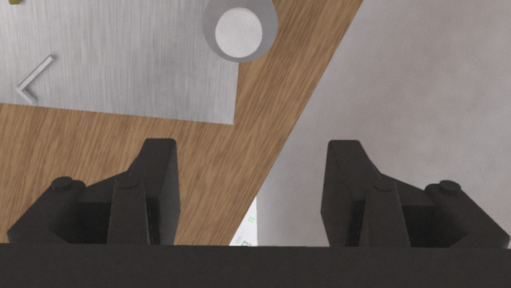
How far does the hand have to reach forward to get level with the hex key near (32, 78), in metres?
0.277m
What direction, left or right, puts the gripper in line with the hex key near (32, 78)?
Left
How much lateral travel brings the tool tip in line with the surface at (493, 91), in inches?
Right: 11.0in
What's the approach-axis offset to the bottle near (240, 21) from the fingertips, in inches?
6.4in
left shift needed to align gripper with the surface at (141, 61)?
Yes
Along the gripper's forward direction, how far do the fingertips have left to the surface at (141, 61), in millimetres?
282mm
